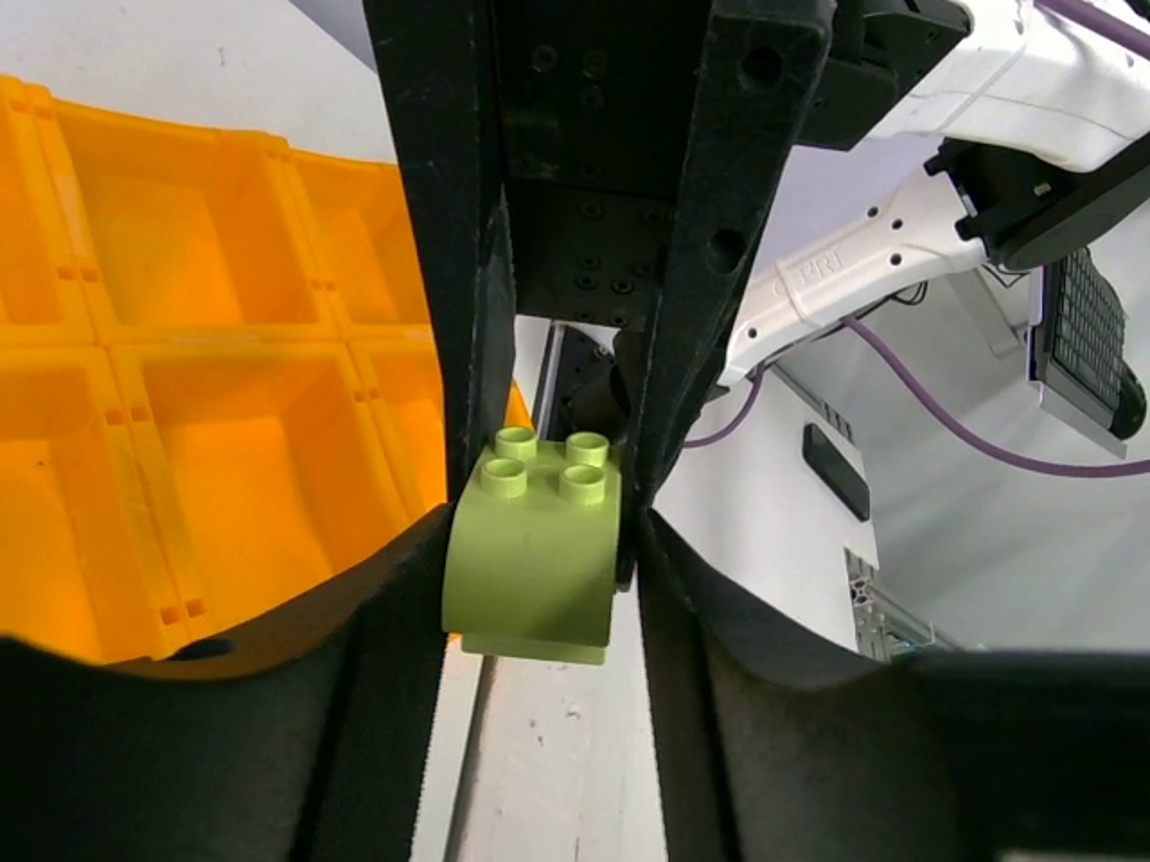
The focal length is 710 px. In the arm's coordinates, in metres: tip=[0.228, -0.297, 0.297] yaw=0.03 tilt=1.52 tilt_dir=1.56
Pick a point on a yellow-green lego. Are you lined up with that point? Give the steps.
Yellow-green lego: pixel (529, 579)
Spot straight below the gripper: (544, 518)
Gap right in the picture: about -0.007 m
Gap up in the picture: about -0.018 m
Picture right, in the arm's axes = (cos(yaw), sin(yaw)) = (cos(0.03), sin(0.03)) = (1.000, 0.030)
Picture up, in the arm's axes = (-sin(yaw), cos(yaw)) = (-0.030, 1.000)
Move = gap right * picture right + gap up * picture up = -0.007 * (1.000, 0.030) + (-0.018) * (-0.030, 1.000) = (-0.006, -0.018) m
New position = tip + move = (0.228, -0.297) + (-0.006, -0.018) = (0.222, -0.315) m
Distance to move = sqrt((-0.006)^2 + (-0.018)^2) = 0.019 m
Lined up (within 0.02 m)? 0.019 < 0.02, so yes
